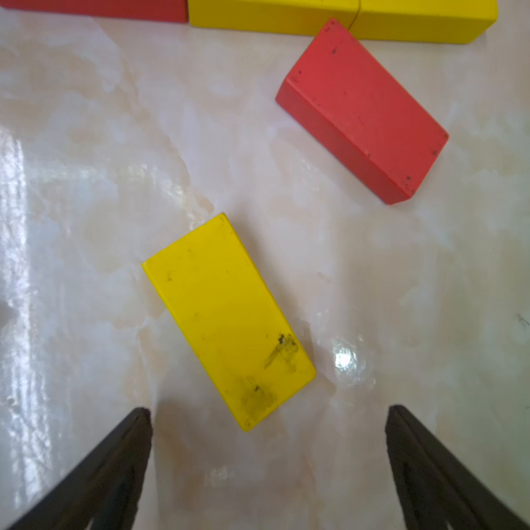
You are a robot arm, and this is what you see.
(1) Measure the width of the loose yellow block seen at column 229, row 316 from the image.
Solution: 2.9 cm
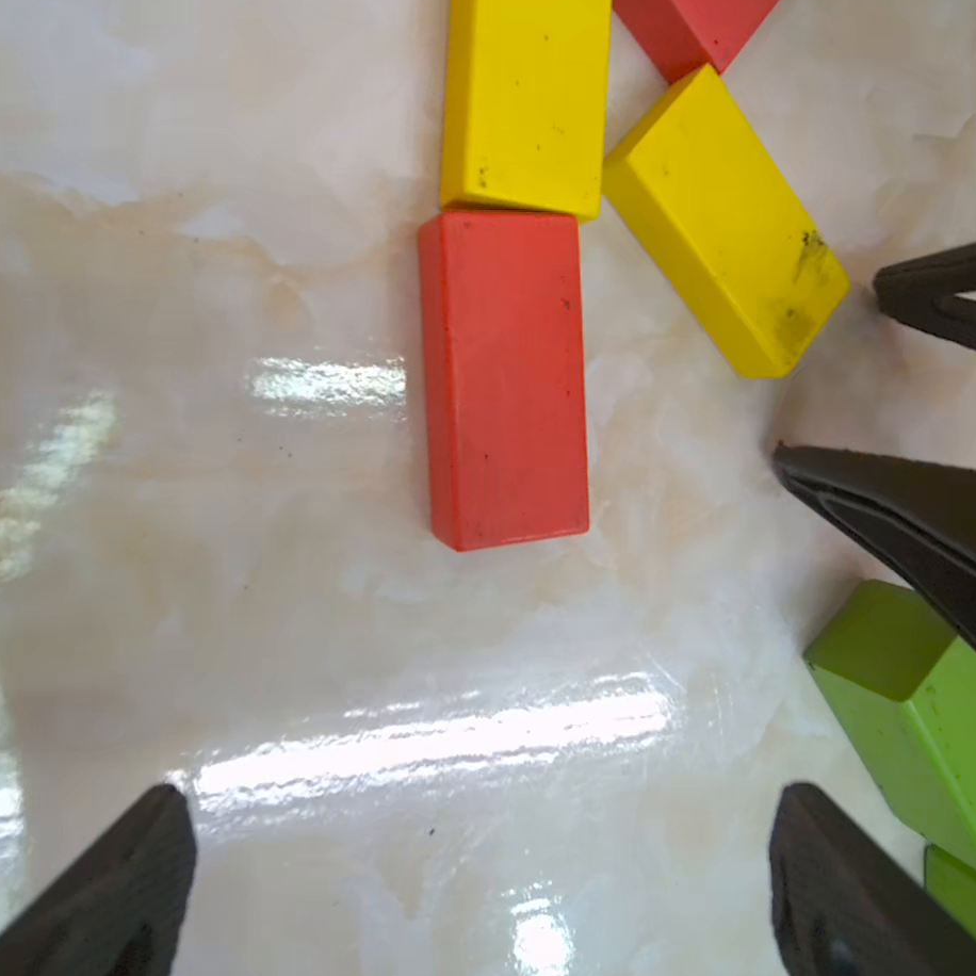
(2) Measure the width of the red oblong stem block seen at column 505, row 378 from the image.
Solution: 3.1 cm
